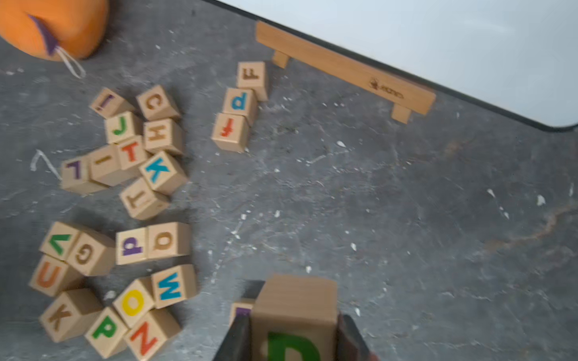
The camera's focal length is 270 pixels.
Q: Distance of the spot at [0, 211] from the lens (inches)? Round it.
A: approximately 13 inches
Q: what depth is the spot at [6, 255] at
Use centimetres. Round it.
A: approximately 31 centimetres
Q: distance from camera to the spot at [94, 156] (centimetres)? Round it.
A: approximately 29 centimetres
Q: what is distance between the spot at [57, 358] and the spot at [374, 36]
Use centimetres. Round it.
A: approximately 43 centimetres
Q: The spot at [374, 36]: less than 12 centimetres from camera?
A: no
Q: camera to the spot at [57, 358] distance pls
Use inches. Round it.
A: approximately 11 inches
